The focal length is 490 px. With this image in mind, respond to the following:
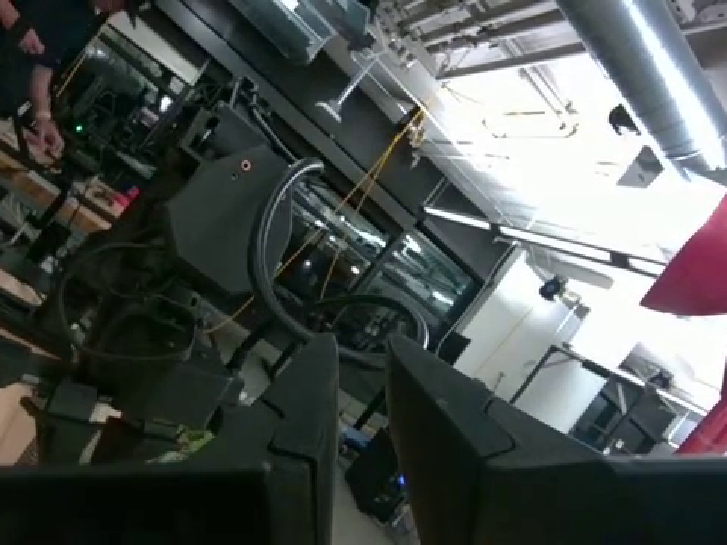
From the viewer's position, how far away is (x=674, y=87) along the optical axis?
2098mm

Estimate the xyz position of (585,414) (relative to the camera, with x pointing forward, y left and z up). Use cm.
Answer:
(431.8, -186.7, -119.8)

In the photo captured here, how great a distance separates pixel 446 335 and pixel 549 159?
72.39 inches

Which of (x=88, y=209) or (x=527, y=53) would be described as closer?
(x=88, y=209)

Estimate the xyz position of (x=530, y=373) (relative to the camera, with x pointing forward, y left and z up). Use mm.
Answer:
(4748, -1555, -942)

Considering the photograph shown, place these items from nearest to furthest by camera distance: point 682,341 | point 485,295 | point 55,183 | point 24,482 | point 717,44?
point 24,482
point 55,183
point 717,44
point 682,341
point 485,295

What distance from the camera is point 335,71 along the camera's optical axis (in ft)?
14.82

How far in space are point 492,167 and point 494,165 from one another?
43 millimetres

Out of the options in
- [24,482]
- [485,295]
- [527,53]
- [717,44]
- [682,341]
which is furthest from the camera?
[485,295]

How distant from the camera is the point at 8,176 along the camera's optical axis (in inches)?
57.26

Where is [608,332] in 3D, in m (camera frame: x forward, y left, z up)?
(4.531, -2.154, -0.529)

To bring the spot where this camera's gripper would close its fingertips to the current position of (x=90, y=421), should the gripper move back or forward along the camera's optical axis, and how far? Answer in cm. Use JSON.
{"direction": "forward", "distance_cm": 16.2}

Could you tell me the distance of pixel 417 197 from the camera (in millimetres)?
4917

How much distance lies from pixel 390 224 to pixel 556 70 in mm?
2078

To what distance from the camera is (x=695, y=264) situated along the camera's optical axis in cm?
39.3

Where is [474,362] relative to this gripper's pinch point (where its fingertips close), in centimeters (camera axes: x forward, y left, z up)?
(472.7, -105.5, -84.6)

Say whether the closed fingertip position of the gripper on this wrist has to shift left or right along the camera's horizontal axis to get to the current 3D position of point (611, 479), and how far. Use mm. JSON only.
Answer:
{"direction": "right", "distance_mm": 18}

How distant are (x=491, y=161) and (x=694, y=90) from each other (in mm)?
2334

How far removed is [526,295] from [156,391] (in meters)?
4.96

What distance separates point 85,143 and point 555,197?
3.57 m

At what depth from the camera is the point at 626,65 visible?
6.714 feet

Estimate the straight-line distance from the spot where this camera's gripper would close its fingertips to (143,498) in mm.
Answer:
78

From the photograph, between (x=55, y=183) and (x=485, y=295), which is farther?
(x=485, y=295)

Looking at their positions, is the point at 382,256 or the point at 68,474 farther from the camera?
the point at 382,256

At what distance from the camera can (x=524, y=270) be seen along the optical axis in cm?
496.3

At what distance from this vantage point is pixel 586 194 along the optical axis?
3.87 meters

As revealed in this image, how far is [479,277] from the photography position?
5.07 m
